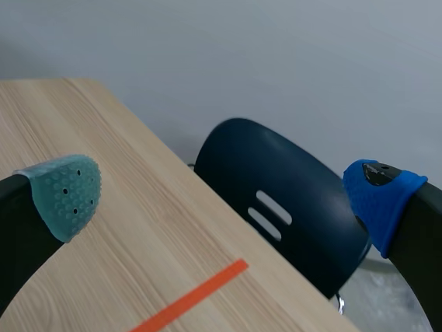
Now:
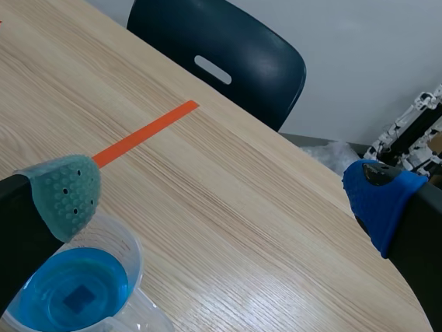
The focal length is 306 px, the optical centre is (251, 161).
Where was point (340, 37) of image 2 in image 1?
[418, 162]
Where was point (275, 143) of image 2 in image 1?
[332, 324]
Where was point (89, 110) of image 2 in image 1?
[132, 271]
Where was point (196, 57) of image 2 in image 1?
[258, 193]
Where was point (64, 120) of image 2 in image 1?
[104, 284]
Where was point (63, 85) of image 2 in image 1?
[115, 239]
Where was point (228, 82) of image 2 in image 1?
[289, 221]
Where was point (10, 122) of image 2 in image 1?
[53, 286]
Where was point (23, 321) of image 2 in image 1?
out of view
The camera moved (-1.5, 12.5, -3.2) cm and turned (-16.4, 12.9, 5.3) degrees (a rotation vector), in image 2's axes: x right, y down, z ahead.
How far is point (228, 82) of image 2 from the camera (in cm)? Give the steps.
Match in image 1: (289, 221)
Lens distortion: small
With the camera's turn undone = (289, 221) rotated by (16.4, -12.9, -5.3) degrees = (221, 132)
Shift in y = 132 - 82 = 50 px
Pixels from centre = 132 - 161 = -29 px
Depth = (focal length * move down - pixels from centre * move ahead) / shift = (306 * 12.5 - (-29) * (-3.2)) / 50 = (3825 - 92.8) / 50 = 3732.2 / 50 = 74.6 cm
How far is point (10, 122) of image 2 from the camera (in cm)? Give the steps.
Match in image 1: (53, 286)
Lens distortion: too large to triangulate
Depth: about 36.7 cm
